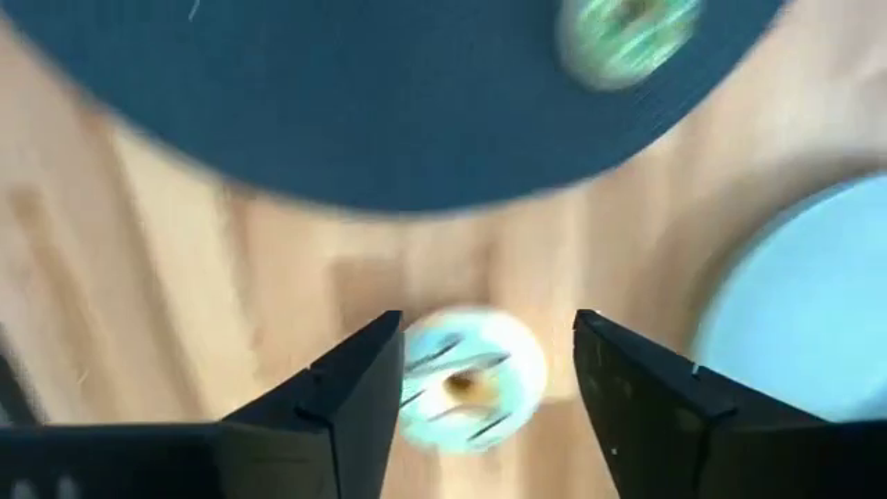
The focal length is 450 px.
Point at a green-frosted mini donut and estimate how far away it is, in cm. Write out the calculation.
Position in the image: (624, 35)
Endpoints: (560, 44), (682, 44)
Apparent span = 682 − 560 = 122 px
True span ≈ 5.2 cm
Depth = focal length × true span ÷ apparent span = 450 × 5.2 ÷ 122 = 19.2 cm
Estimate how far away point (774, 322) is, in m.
0.248
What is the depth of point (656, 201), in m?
0.221
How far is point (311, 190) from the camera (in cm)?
21.1
